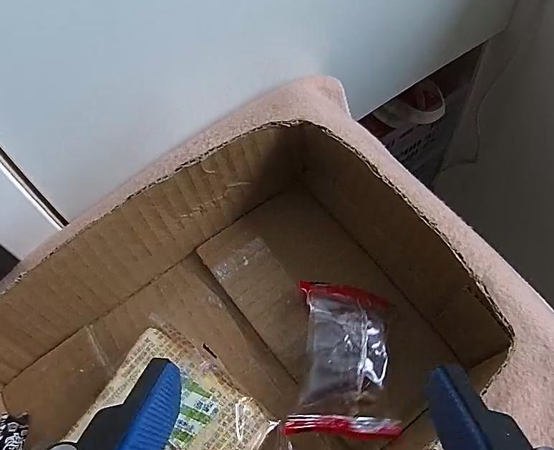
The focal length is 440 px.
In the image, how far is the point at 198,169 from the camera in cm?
22.7

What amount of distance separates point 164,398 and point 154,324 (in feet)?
0.483

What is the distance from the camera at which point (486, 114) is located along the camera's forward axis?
70.1 cm

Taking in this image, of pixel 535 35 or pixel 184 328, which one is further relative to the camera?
pixel 535 35

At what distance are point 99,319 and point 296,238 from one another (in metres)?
0.128

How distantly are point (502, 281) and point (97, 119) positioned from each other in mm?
268

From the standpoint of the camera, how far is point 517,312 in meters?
0.227

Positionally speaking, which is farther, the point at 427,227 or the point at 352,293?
the point at 352,293

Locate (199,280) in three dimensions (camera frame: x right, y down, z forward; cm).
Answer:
(-4.5, 3.2, 25.3)

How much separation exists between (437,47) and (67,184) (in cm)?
43.1

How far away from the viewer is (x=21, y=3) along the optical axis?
17.3 centimetres

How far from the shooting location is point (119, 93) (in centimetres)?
25.7

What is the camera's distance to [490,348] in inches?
7.15

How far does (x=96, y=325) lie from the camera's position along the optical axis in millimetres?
243

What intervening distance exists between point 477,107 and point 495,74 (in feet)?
0.287

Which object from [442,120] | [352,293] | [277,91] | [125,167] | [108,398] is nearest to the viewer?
[108,398]

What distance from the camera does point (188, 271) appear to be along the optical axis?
0.841 ft

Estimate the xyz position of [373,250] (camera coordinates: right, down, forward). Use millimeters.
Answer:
(55, 14, 245)

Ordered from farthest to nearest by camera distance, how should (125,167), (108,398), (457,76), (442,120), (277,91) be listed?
(442,120)
(457,76)
(277,91)
(125,167)
(108,398)

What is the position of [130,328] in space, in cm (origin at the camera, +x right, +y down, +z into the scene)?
(-8.5, 5.9, 24.1)

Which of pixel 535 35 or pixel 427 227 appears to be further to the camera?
pixel 535 35

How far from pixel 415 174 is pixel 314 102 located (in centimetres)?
56.4

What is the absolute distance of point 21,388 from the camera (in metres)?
0.224
